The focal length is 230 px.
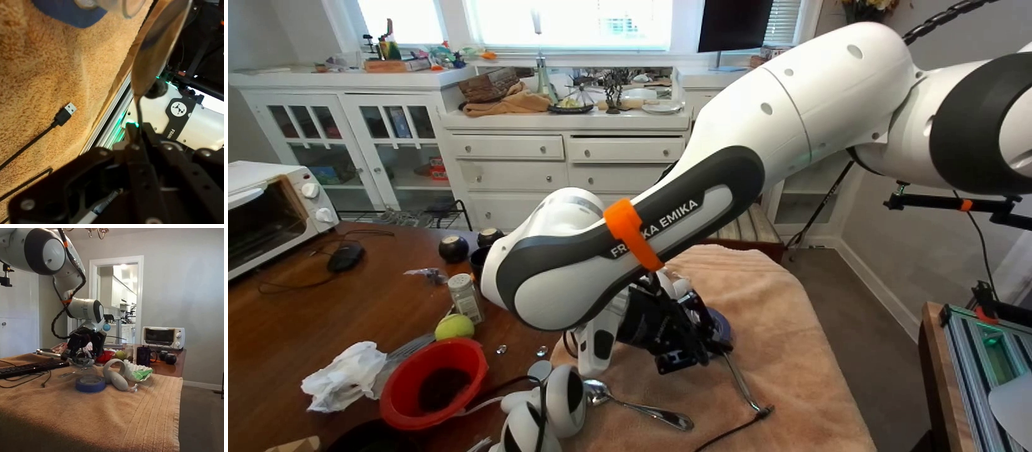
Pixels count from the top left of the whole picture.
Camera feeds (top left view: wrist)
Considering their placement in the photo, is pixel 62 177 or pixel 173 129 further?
pixel 173 129

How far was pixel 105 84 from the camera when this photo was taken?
1.177ft

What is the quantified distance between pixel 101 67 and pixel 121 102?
0.259m

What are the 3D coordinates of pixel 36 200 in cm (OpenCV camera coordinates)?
(-2.8, 3.4, 8.5)

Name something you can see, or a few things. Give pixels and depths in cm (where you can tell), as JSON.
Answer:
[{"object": "blue tape ring", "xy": [78, 17]}, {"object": "clear glass cup", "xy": [123, 7]}, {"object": "black USB plug", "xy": [63, 115], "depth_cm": 26.1}, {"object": "silver spoon", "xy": [158, 46]}]

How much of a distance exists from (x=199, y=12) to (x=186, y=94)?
1.600 ft

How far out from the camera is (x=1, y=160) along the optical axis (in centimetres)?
19.9

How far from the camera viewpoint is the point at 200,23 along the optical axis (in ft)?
3.108

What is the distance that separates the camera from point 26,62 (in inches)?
6.44

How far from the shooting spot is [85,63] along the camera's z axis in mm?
257

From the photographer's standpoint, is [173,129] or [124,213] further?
[173,129]

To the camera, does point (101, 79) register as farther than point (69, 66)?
Yes

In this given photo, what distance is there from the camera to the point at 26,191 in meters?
0.089

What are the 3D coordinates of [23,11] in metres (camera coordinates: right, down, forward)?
(-0.054, -0.062, 0.137)

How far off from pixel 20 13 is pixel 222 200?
13.4 cm

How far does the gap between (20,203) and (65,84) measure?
0.552 feet

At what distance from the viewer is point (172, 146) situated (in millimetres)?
132

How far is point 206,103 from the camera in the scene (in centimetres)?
84.5
